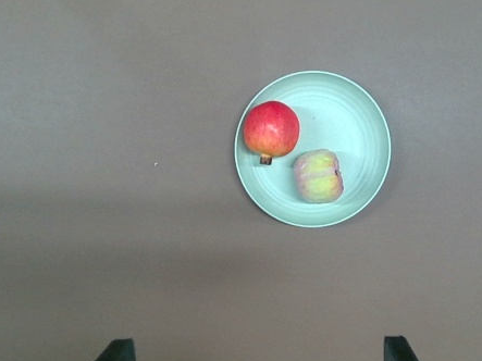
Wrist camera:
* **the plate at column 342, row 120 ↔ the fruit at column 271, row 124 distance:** 117 mm.
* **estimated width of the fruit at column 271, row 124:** 79 mm.
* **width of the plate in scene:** 226 mm.
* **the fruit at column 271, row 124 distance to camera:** 565 mm.
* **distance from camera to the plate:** 620 mm.
